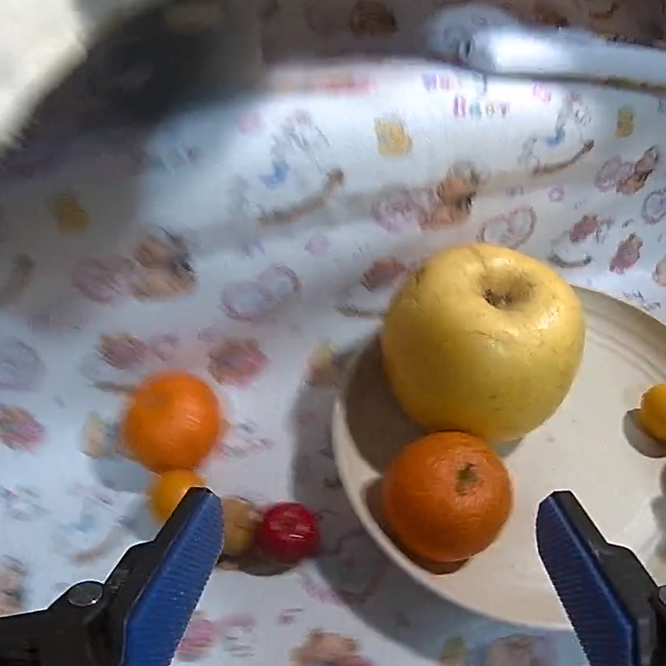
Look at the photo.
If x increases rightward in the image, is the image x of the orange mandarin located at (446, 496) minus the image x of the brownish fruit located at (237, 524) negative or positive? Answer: positive
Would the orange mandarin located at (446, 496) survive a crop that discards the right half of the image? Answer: no
